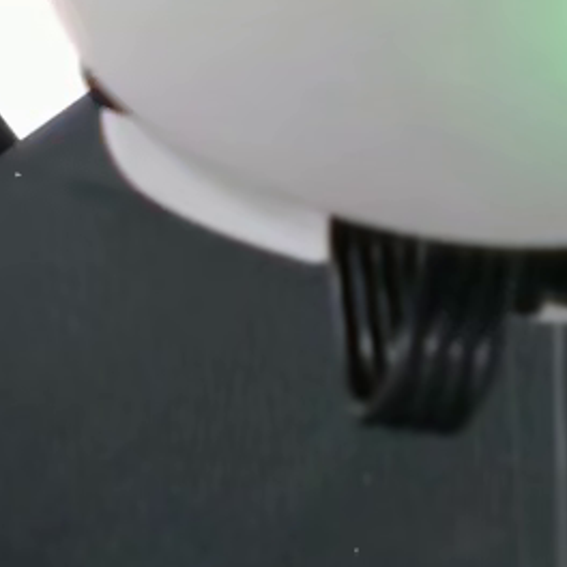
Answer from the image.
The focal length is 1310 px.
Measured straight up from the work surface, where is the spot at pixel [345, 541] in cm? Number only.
0.0
